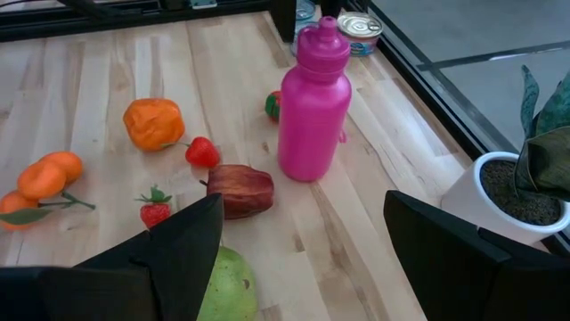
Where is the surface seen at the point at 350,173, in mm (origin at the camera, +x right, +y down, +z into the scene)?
(89, 20, 389)

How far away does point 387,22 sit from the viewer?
2.314m

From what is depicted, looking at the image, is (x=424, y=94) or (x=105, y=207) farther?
(x=424, y=94)

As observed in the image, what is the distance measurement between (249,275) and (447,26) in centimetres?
272.4

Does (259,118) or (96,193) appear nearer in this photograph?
(96,193)

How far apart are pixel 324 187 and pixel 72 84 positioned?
0.440 m

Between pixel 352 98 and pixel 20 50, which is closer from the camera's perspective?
pixel 352 98

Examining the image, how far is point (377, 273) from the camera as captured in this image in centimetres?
31.4

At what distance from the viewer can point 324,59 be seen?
243 millimetres

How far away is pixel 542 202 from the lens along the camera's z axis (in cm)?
29.0

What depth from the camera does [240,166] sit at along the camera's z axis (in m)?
0.327

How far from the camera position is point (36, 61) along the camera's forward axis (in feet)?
1.650

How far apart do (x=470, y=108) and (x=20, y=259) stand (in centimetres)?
206.1

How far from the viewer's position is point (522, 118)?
241 millimetres

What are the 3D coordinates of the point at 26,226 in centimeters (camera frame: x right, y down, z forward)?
(-29.4, 7.8, 32.8)

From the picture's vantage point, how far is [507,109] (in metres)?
1.755

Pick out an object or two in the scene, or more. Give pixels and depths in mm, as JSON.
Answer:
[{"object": "bottle", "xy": [313, 99], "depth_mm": 269}]

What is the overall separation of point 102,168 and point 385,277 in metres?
0.371
